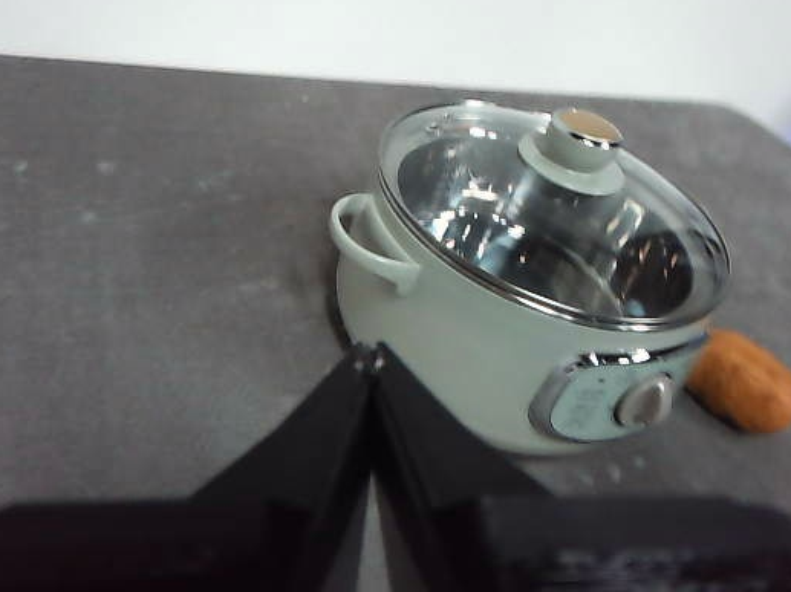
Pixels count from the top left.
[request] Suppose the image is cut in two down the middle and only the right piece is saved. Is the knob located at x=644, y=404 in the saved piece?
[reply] yes
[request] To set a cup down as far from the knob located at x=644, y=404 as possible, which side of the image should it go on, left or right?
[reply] left
